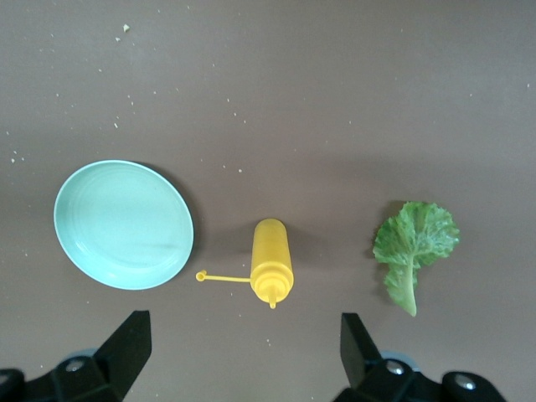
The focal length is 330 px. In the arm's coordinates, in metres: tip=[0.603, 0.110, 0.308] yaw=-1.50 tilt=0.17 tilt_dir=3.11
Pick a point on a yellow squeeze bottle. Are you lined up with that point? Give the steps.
Yellow squeeze bottle: at (270, 280)
Spot straight below the gripper: (263, 182)
Offset right in the image: about 0.010 m
Offset up in the image: about -0.071 m
Image right, in the arm's axes = (cos(yaw), sin(yaw)) = (cos(-1.50), sin(-1.50)) = (0.071, -0.997)
Image up, in the arm's axes = (-sin(yaw), cos(yaw)) = (0.997, 0.071)
Move = offset right * image right + offset up * image up = 0.010 * (0.071, -0.997) + (-0.071) * (0.997, 0.071) = (-0.070, -0.015) m
Target = tip + move = (0.603, 0.110) + (-0.070, -0.015) = (0.533, 0.095) m
Distance to move = sqrt((-0.070)^2 + (-0.015)^2) = 0.072 m
Lined up (within 0.02 m)? 0.072 >= 0.02, so no
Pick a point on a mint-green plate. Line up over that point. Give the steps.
Mint-green plate: at (123, 225)
Spot straight below the gripper: (263, 182)
Offset right in the image: about -0.209 m
Offset up in the image: about -0.062 m
Image right, in the arm's axes = (cos(yaw), sin(yaw)) = (cos(-1.50), sin(-1.50)) = (0.071, -0.997)
Image up, in the arm's axes = (-sin(yaw), cos(yaw)) = (0.997, 0.071)
Move = offset right * image right + offset up * image up = -0.209 * (0.071, -0.997) + (-0.062) * (0.997, 0.071) = (-0.077, 0.204) m
Target = tip + move = (0.603, 0.110) + (-0.077, 0.204) = (0.526, 0.314) m
Distance to move = sqrt((-0.077)^2 + 0.204^2) = 0.218 m
Lined up to begin with (within 0.02 m)? 0.218 >= 0.02, so no
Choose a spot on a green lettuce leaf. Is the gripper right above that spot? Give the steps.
Green lettuce leaf: at (420, 236)
Spot straight below the gripper: (263, 182)
Offset right in the image: about 0.223 m
Offset up in the image: about -0.078 m
Image right, in the arm's axes = (cos(yaw), sin(yaw)) = (cos(-1.50), sin(-1.50)) = (0.071, -0.997)
Image up, in the arm's axes = (-sin(yaw), cos(yaw)) = (0.997, 0.071)
Move = offset right * image right + offset up * image up = 0.223 * (0.071, -0.997) + (-0.078) * (0.997, 0.071) = (-0.062, -0.228) m
Target = tip + move = (0.603, 0.110) + (-0.062, -0.228) = (0.541, -0.118) m
Distance to move = sqrt((-0.062)^2 + (-0.228)^2) = 0.236 m
Lined up (within 0.02 m)? 0.236 >= 0.02, so no
